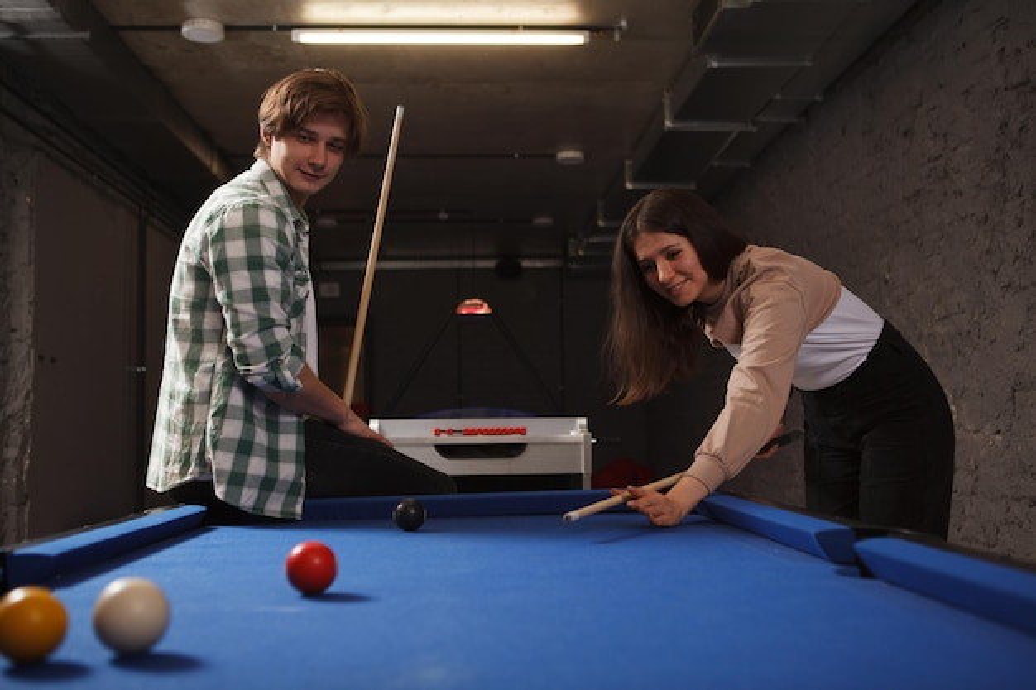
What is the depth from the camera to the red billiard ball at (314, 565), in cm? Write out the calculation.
Edges: (311, 540), (311, 597)
Physical size across the line of sight ≈ 7.2 cm
Apparent size = 597 - 540 = 57 px
Focal length ≈ 970 px
Distance = focal length * physical size / apparent size = 970 * 7.2 / 57 = 122.5 cm
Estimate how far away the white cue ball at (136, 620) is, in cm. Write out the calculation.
Edges: (92, 616), (170, 616)
Physical size across the line of sight ≈ 7.5 cm
Apparent size = 170 - 92 = 78 px
Distance = focal length * physical size / apparent size = 970 * 7.5 / 78 = 93.3 cm
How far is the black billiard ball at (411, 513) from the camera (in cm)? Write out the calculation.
Edges: (409, 498), (409, 532)
Physical size across the line of sight ≈ 7.1 cm
Apparent size = 532 - 498 = 34 px
Distance = focal length * physical size / apparent size = 970 * 7.1 / 34 = 202.6 cm
